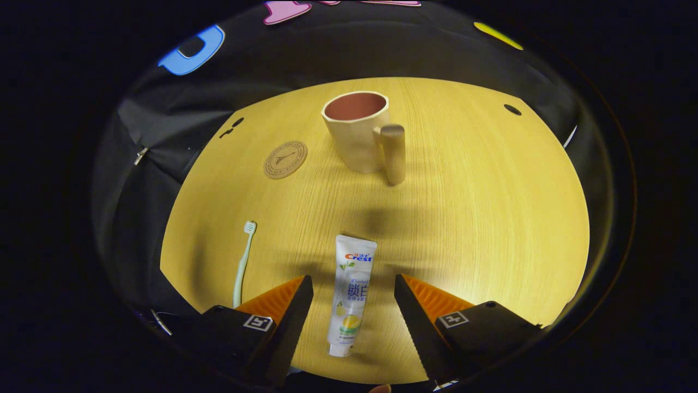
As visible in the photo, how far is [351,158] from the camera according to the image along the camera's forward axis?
0.211 m

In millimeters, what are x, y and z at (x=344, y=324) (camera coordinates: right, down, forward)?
(-5, 135, 129)

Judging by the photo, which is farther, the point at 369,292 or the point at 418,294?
the point at 369,292

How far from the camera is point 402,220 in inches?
7.59

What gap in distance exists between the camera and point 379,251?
18.2cm

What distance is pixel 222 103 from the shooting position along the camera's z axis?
473 mm

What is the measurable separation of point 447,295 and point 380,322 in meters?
0.094

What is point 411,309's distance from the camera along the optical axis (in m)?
0.092

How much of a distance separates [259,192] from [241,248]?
108 mm

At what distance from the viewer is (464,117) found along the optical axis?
25.1cm

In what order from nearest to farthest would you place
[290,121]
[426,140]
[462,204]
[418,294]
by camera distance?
[418,294] → [462,204] → [426,140] → [290,121]

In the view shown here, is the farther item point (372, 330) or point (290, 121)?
point (290, 121)

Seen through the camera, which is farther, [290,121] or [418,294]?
[290,121]

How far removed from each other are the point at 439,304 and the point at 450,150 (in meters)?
0.233

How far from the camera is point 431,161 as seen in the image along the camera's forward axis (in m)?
0.221

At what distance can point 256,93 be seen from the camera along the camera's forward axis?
1.540ft

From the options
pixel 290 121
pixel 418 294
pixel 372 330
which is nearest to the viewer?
pixel 418 294

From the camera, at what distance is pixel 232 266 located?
214 mm

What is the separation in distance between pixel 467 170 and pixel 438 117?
14.4 centimetres

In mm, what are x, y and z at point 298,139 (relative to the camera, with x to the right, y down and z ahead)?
(-101, -137, 313)

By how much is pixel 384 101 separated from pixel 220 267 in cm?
36.9

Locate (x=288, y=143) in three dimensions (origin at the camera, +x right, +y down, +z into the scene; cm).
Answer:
(-12.1, -12.7, 31.2)

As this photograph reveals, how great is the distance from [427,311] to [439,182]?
17.6 cm
